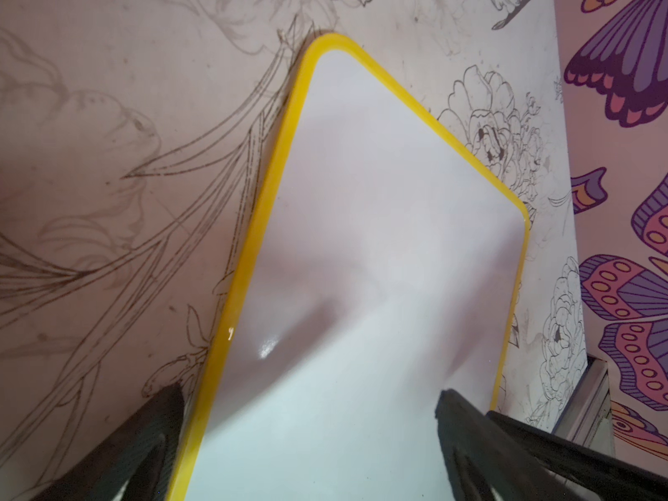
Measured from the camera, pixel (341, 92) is 11.9 centimetres away.
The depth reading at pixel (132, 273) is 8.0 centimetres.
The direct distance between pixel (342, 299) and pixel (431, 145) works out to 9.4 centimetres.
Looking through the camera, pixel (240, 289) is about 9.9 centimetres away.
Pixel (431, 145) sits 15.7 centimetres from the camera.
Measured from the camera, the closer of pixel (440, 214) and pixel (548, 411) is pixel (440, 214).
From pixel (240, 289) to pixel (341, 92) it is 8.6 centimetres.
